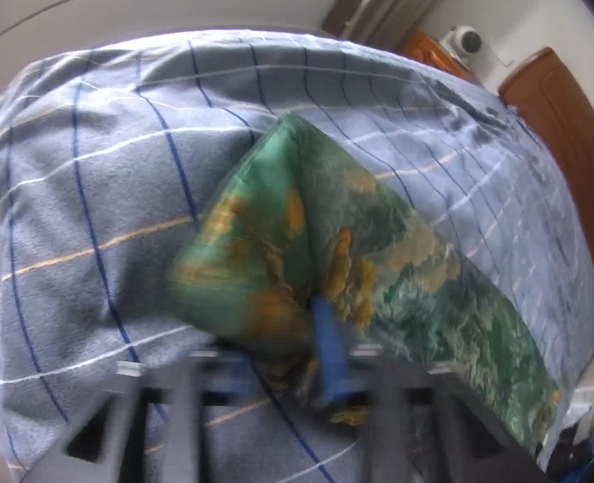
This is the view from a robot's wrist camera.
Which is farther away in this picture, the surface at column 412, row 214 or the surface at column 147, row 205?
surface at column 412, row 214
Which is farther away in this picture, the surface at column 479, row 163 or the surface at column 239, row 111?
surface at column 479, row 163
Which is farther away in this picture, the surface at column 273, row 387 or the surface at column 359, row 225?
surface at column 359, row 225
Quick one: depth of the surface at column 370, row 213 (mm)? Just the number.
132
Could you tell me how far apart the surface at column 479, row 163 and the surface at column 239, row 111 really are (mm)? Just the number.
329
